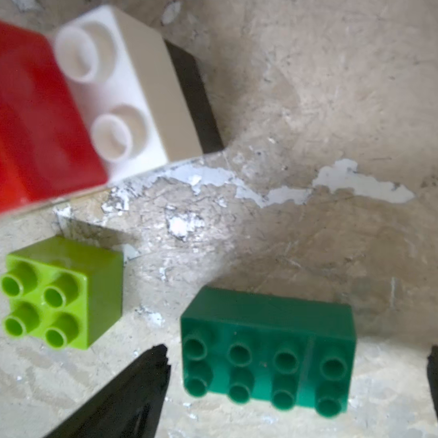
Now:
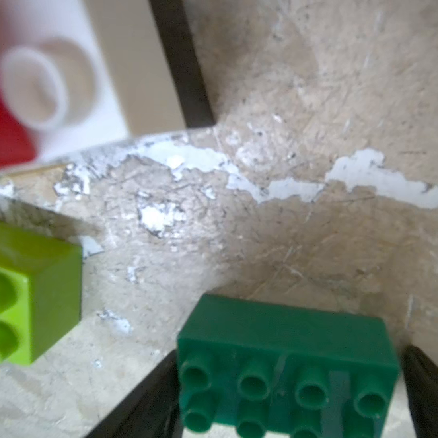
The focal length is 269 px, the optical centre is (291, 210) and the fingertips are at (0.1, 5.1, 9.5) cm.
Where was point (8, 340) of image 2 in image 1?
[72, 327]
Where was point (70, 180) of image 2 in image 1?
[114, 200]
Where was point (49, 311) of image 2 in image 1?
[100, 305]
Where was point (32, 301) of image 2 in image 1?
[89, 296]
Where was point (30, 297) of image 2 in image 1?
[88, 292]
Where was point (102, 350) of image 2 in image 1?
[139, 341]
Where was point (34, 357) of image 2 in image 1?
[89, 343]
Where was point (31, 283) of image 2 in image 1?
[88, 280]
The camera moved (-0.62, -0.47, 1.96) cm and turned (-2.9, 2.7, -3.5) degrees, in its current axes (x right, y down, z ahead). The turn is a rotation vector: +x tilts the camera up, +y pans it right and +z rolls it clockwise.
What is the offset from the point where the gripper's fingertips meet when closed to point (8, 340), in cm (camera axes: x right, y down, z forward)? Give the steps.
Same point in image 1: (72, 327)
Lens distortion: small
Corrected for the turn = (72, 327) rotated by (2.9, -2.7, 3.5) degrees = (48, 301)
Disparity in x = 48 - 8 = 40 px
Pixels from centre = 48 - 291 = -243 px
Depth = (focal length * move right - pixels from centre * move ahead) / disparity = (269 * (-0.62) - (-243) * 1.96) / 40 = (-166.78 - (-476.28)) / 40 = 309.5 / 40 = 7.7 cm
Right of the camera ≈ -8.2 cm
Down from the camera ≈ 3.5 cm
From the fingertips = (right, down, depth) - fingertips = (-8.2, 3.5, 7.7) - (0.1, 5.1, 9.5) = (-8.3, -1.6, -1.8) cm
If I closed now, would that point be between the fingertips? no
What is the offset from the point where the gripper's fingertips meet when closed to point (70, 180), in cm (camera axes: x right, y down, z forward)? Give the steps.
Same point in image 1: (114, 200)
Lens distortion: small
Corrected for the turn = (114, 200) rotated by (2.9, -2.7, 3.5) degrees = (96, 174)
Disparity in x = 96 - 70 = 26 px
Pixels from centre = 96 - 291 = -195 px
Depth = (focal length * move right - pixels from centre * move ahead) / disparity = (269 * (-0.62) - (-195) * 1.96) / 26 = (-166.78 - (-382.2)) / 26 = 215.42 / 26 = 8.3 cm
Right of the camera = (x - centre x) * depth / focal length = (70 - 291) * 8.3 / 269 = -6.8 cm
Down from the camera = (y - centre y) * depth / focal length = (180 - 210) * 8.3 / 269 = -0.9 cm
From the fingertips = (right, down, depth) - fingertips = (-6.8, -0.9, 8.3) - (0.1, 5.1, 9.5) = (-6.9, -6.0, -1.2) cm
If I closed now, would that point be between the fingertips? no
